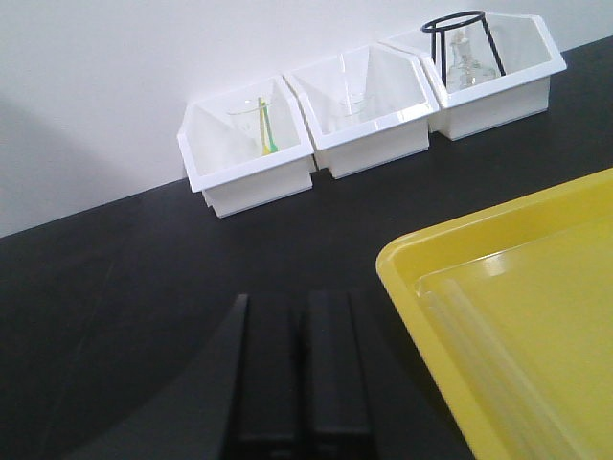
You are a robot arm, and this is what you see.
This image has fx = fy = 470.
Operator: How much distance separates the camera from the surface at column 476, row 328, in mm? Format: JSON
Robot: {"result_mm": 331}
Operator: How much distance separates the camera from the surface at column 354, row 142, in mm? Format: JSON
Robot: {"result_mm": 583}
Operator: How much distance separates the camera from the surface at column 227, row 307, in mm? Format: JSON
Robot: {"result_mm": 438}
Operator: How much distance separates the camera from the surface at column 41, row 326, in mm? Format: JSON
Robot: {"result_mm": 502}
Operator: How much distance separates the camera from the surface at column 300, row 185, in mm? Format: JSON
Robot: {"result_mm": 606}
